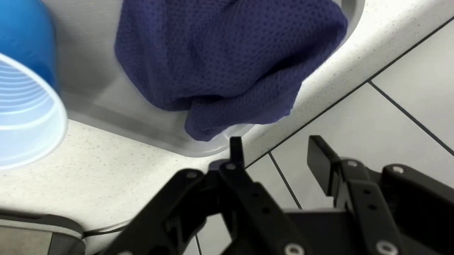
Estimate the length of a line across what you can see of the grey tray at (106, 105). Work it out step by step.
True size ≈ 23.5 cm
Opposite edges: (53, 18), (197, 156)
Apparent size = √((197 − 53)² + (156 − 18)²) = 199 px
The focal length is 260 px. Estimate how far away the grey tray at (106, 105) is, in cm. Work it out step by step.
Depth = focal length × true size ÷ apparent size = 260 × 23.5 ÷ 199 = 30.7 cm
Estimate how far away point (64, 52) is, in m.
0.241
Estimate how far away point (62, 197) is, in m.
0.380
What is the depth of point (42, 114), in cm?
18.4
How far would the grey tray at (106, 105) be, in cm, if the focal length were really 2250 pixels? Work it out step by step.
Depth = focal length × true size ÷ apparent size = 2250 × 23.5 ÷ 199 = 265.7 cm
